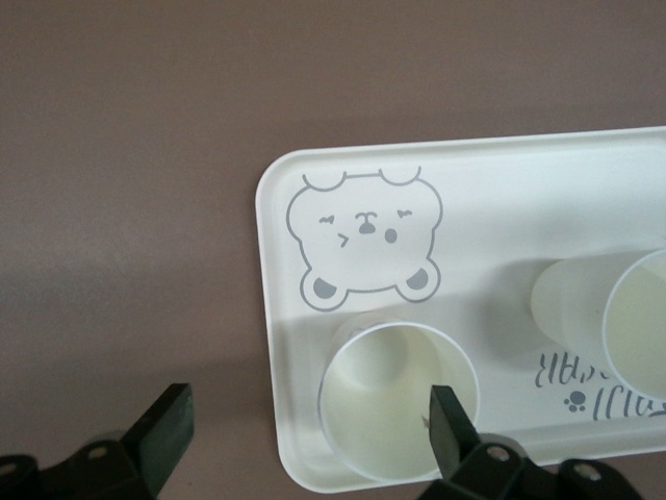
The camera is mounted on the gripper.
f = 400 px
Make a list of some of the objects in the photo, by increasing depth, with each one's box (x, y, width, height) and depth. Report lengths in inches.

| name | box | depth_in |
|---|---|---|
| white plastic cup | [531, 249, 135, 151] | 7.6 |
| white plastic cup | [317, 314, 162, 169] | 10.6 |
| white tray | [256, 127, 410, 366] | 10.7 |

